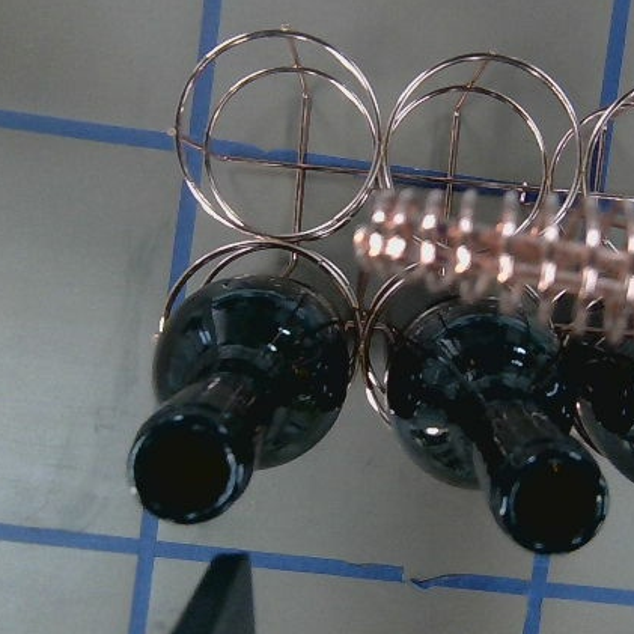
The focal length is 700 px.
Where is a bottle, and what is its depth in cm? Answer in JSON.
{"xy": [252, 360], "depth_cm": 21.9}
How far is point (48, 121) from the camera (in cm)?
39.2
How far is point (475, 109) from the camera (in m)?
0.405
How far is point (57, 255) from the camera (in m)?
0.397
